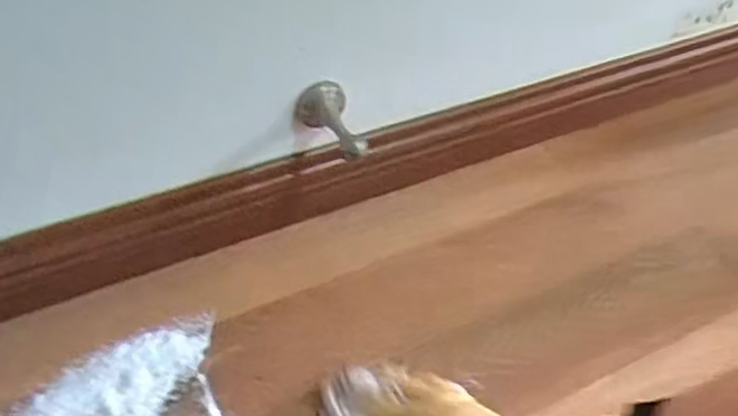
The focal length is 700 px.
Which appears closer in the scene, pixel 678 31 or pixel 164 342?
pixel 164 342

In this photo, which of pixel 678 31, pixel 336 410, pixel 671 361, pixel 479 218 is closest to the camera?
pixel 336 410

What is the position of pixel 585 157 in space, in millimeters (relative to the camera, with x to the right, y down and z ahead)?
(251, -59, 808)

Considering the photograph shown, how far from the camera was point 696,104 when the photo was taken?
88.9cm

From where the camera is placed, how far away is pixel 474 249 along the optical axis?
69.6 centimetres

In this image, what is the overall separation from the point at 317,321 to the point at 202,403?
0.396 ft

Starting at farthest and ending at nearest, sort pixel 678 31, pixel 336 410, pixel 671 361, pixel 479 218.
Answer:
pixel 678 31, pixel 479 218, pixel 671 361, pixel 336 410

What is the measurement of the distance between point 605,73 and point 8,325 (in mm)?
666

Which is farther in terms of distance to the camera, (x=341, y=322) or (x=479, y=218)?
(x=479, y=218)

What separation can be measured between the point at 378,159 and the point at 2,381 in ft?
1.299

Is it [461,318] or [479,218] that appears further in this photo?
[479,218]

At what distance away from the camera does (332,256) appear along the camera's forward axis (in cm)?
67.3

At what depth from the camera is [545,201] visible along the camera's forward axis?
2.467 feet

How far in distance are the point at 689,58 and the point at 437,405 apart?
1.914 ft

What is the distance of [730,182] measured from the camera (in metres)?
0.806

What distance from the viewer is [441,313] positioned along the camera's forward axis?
0.644 metres

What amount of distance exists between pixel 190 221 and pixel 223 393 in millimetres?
160

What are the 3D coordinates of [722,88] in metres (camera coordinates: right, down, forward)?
(0.460, -0.155, 0.904)

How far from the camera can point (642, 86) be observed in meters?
0.841

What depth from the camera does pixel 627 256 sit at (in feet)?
2.351

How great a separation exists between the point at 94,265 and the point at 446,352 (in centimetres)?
32.4

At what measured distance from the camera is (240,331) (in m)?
0.613

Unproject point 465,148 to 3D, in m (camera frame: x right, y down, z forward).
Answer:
(0.105, -0.065, 0.757)
